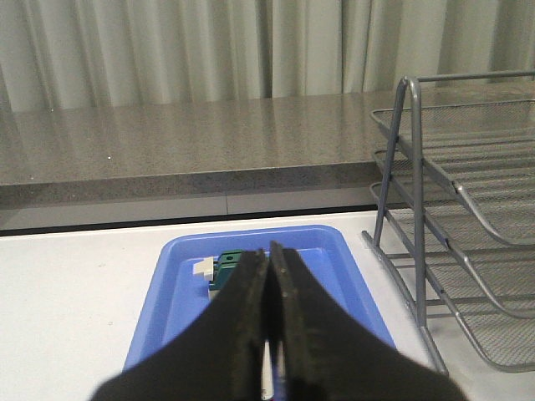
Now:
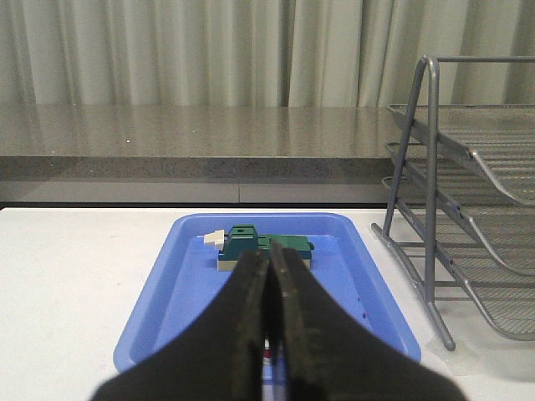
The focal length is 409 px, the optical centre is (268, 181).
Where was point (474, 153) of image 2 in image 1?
[460, 188]
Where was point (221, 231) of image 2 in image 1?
[211, 259]
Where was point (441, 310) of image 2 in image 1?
[434, 330]
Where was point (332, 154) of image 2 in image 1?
[318, 159]
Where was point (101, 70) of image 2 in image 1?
[76, 73]
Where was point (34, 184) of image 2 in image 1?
[16, 212]
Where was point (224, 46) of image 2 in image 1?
[201, 40]
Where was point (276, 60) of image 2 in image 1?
[256, 51]
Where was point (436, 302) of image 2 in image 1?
[429, 323]
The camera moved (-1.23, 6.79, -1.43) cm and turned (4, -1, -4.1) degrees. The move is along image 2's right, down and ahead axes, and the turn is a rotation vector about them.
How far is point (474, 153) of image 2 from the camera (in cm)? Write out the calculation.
Same point in image 1: (460, 188)
Lens distortion: small
Without the rotation = (460, 188) rotated by (-4, 1, 4.1) degrees = (468, 231)
Shift in y = 231 - 153 = 78 px
Pixels from centre = 231 - 181 = 50 px
Depth = (focal length * move down - pixels from centre * move ahead) / shift = (409 * 6.79 - 50 * (-1.43)) / 78 = (2777.11 - (-71.5)) / 78 = 2848.61 / 78 = 36.5 cm
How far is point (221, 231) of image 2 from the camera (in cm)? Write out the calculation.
Same point in image 1: (211, 259)
Lens distortion: small
Without the rotation = (211, 259) rotated by (-4, 1, 4.1) degrees = (211, 285)
Shift in y = 285 - 231 = 54 px
Pixels from centre = 285 - 181 = 104 px
Depth = (focal length * move down - pixels from centre * move ahead) / shift = (409 * 6.79 - 104 * (-1.43)) / 54 = (2777.11 - (-148.72)) / 54 = 2925.83 / 54 = 54.2 cm
